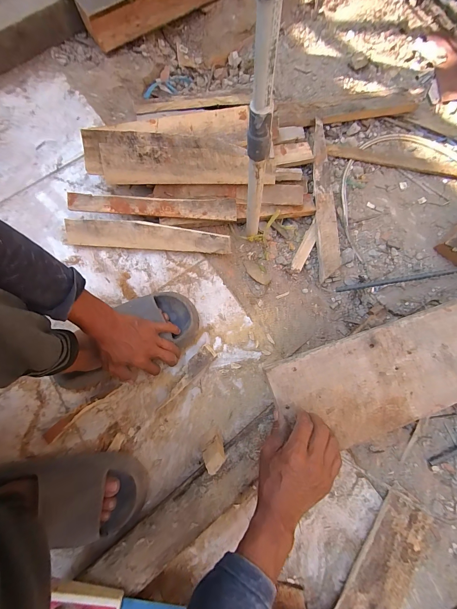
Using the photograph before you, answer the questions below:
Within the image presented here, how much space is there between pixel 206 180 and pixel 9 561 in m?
0.632

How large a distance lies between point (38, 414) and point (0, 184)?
0.561 m

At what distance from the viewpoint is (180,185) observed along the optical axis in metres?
0.579

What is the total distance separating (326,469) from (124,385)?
1.222ft

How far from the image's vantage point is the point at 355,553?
1.449 ft

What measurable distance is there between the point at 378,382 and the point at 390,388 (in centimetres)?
2.1

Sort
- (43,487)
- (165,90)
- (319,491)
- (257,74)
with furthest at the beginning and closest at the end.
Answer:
(165,90) > (43,487) > (319,491) > (257,74)

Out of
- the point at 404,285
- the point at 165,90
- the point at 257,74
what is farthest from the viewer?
the point at 165,90

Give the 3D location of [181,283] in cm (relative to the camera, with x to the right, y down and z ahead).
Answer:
(-9.9, -4.3, 57.4)

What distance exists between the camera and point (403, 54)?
0.832 meters

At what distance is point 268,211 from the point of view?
636 mm

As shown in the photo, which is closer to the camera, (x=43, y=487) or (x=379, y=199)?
(x=43, y=487)

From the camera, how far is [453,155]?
71.8cm

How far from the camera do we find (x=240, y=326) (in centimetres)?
54.4

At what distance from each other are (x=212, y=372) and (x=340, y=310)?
1.045 ft

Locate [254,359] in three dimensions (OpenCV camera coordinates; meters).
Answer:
(0.050, 0.106, 0.527)

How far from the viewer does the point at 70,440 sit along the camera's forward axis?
504 millimetres

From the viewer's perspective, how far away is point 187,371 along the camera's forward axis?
20.08 inches

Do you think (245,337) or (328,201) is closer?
(245,337)

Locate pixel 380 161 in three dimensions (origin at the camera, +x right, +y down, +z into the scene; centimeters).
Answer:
(40.4, -38.0, 72.4)

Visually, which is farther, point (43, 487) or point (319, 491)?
point (43, 487)

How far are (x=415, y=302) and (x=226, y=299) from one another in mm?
430

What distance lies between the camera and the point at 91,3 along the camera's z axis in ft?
2.304
